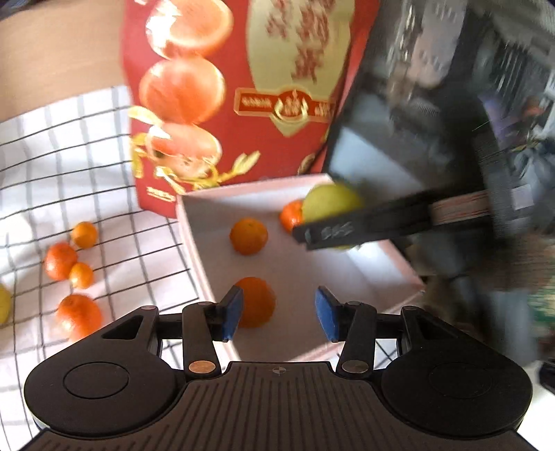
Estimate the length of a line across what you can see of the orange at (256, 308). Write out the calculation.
True size ~ 4.8 cm
Edges: (253, 276), (258, 326)
Size in the image = sqrt((258 - 253)**2 + (326 - 276)**2) = 50 px
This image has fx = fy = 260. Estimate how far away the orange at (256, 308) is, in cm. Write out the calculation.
Depth = focal length * true size / size in the image = 260 * 4.8 / 50 = 25.0 cm
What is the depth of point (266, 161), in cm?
29.3
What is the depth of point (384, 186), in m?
0.313
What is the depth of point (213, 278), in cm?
27.2
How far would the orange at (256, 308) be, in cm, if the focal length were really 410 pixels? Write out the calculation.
Depth = focal length * true size / size in the image = 410 * 4.8 / 50 = 39.4 cm
